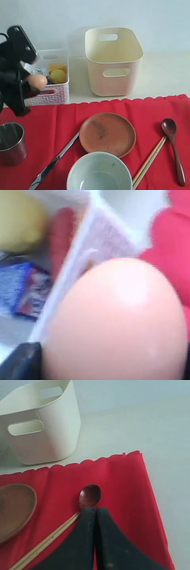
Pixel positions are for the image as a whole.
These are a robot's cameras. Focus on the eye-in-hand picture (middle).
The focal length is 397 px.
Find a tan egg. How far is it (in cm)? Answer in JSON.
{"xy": [115, 353], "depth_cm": 9.9}
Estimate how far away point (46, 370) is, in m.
0.109
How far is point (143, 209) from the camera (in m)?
0.324
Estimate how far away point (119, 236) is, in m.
0.283
